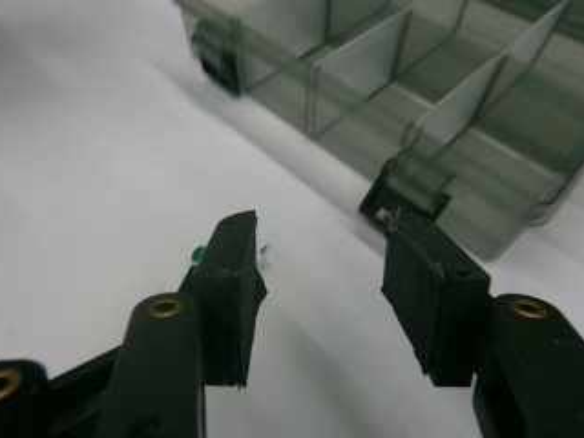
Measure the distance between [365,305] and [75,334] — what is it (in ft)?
0.34

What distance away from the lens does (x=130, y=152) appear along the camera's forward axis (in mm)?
186

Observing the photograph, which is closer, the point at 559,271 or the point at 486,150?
the point at 559,271

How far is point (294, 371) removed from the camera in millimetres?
132

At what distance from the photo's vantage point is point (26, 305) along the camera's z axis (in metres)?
0.14

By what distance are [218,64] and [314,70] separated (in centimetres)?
6.0

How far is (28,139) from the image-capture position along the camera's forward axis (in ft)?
0.62

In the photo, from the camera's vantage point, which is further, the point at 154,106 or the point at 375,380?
the point at 154,106

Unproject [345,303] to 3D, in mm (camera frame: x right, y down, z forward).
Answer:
(20, 31, 146)

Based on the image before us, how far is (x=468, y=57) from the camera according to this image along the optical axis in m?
0.18

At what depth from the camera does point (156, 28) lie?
24.4 centimetres

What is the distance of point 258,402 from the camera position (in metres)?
0.13

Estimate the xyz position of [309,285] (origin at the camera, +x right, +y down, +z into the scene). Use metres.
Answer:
(0.006, 0.025, 0.149)

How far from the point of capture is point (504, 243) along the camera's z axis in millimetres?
143

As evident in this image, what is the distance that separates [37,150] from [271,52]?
0.12 meters

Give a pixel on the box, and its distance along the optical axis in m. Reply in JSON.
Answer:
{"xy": [486, 227], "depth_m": 0.142}

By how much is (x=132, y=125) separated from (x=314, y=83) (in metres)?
0.10

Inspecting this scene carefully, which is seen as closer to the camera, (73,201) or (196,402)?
(196,402)
